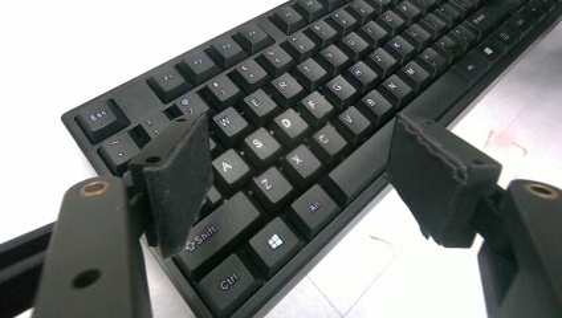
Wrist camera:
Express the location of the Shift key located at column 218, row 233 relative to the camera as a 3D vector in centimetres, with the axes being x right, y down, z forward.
(-2.6, 3.1, 11.9)

